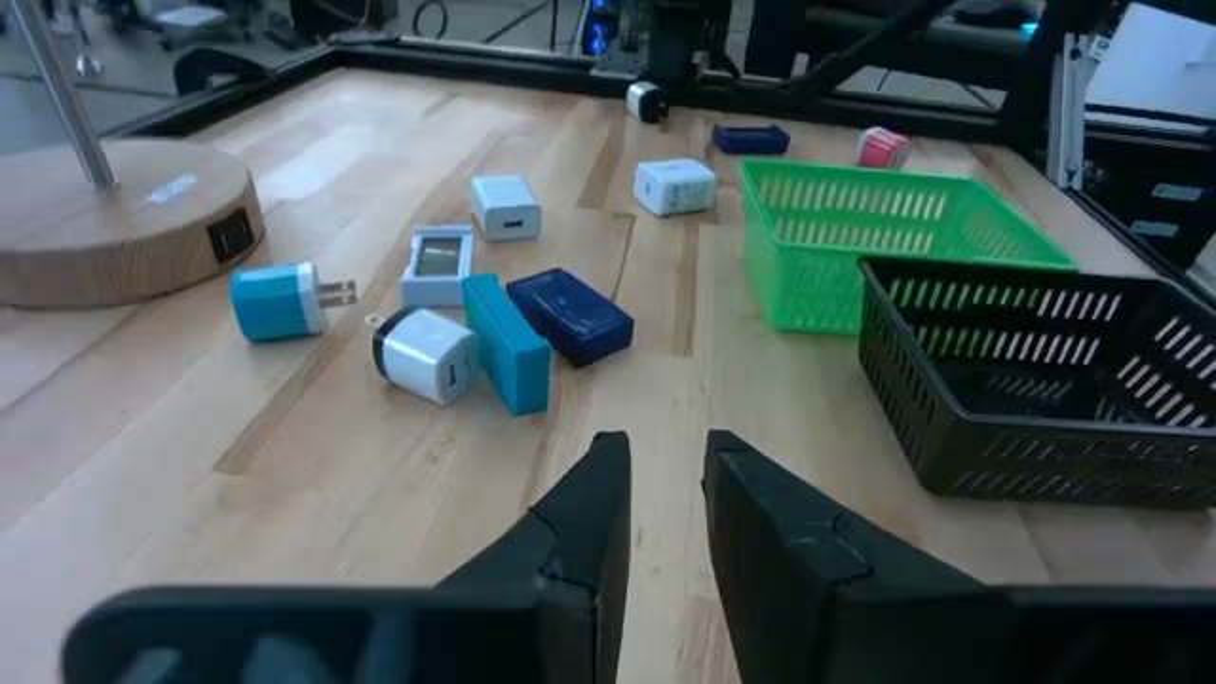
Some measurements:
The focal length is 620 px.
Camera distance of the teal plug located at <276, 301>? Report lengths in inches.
10.8 in
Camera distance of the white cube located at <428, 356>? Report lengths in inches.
9.7 in
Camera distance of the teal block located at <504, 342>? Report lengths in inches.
9.7 in
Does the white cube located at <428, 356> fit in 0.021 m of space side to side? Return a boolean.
False
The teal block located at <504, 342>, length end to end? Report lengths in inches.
2.8 in
